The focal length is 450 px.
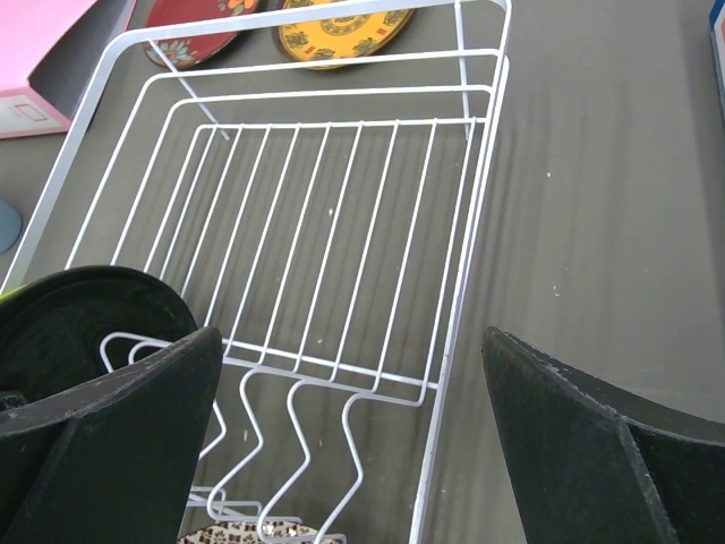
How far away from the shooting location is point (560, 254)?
29.8 cm

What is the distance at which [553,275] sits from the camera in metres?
0.29

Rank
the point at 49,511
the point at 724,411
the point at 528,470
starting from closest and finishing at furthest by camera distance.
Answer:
the point at 49,511
the point at 528,470
the point at 724,411

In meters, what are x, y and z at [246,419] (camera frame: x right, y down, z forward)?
(-0.088, 0.109, 0.336)

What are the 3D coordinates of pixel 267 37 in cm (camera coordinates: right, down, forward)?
(-9.9, -24.8, 46.0)

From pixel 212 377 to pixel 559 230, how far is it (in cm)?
25.3

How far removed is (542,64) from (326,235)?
8.58 inches

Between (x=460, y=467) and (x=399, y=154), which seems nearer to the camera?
(x=460, y=467)

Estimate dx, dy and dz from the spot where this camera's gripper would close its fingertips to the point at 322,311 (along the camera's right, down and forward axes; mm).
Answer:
(-27, 7, 195)

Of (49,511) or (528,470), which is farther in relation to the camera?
(528,470)

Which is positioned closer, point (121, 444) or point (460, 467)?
point (121, 444)

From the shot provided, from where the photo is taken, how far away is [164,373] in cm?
10.5

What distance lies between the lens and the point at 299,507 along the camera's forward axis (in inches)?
11.94

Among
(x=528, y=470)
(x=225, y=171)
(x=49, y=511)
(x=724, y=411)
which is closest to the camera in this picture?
(x=49, y=511)

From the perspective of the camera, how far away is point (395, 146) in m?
0.37

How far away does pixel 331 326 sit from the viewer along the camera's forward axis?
337mm

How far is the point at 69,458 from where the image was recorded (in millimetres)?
71

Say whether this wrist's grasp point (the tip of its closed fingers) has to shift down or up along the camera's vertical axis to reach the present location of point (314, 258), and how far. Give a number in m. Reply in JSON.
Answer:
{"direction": "up", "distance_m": 0.034}

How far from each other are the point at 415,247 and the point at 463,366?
0.310 feet

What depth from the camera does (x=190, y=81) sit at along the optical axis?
18.89 inches

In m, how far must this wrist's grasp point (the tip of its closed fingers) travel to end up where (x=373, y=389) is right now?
0.17

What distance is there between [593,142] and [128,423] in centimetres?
33.4

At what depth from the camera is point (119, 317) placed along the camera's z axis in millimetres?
300

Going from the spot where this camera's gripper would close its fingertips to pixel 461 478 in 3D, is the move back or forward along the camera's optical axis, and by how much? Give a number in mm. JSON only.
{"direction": "forward", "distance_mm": 127}

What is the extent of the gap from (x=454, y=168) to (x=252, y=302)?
195 millimetres

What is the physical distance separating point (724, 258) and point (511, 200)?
132 mm

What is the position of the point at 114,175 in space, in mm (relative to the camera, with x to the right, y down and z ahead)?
(-267, -108, 474)
